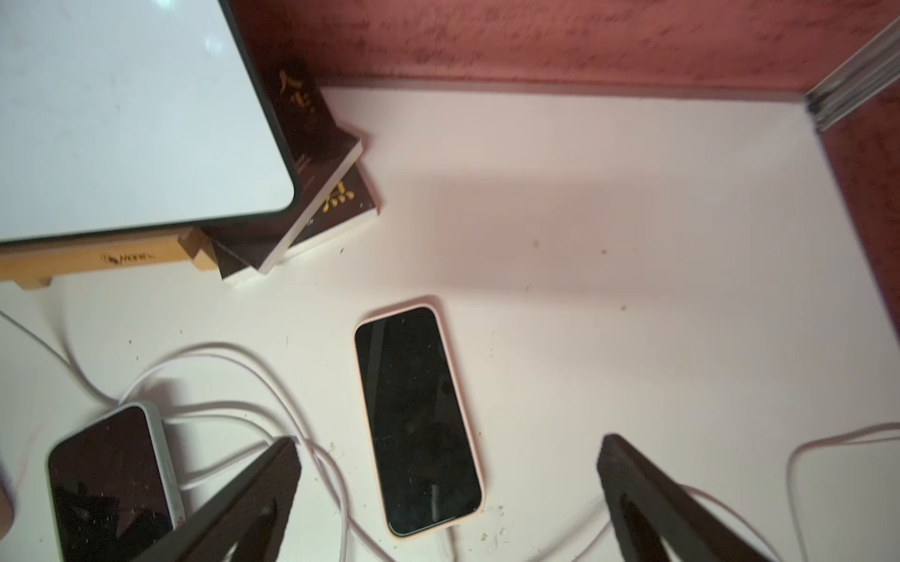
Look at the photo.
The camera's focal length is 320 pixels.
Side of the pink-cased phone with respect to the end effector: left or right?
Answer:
Left
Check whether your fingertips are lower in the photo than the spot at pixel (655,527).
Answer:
No
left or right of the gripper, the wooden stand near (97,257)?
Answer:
Left
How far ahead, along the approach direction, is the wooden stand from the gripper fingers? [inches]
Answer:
6.2 in
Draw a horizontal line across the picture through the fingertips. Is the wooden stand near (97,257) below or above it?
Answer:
Above
